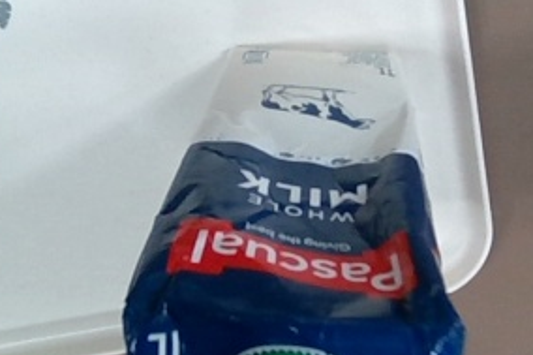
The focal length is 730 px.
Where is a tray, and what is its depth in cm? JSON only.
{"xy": [14, 162], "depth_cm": 32.9}
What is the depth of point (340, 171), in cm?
20.8
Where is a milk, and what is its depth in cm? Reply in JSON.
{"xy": [295, 256], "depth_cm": 16.6}
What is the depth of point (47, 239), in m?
0.343
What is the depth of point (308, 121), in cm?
23.5
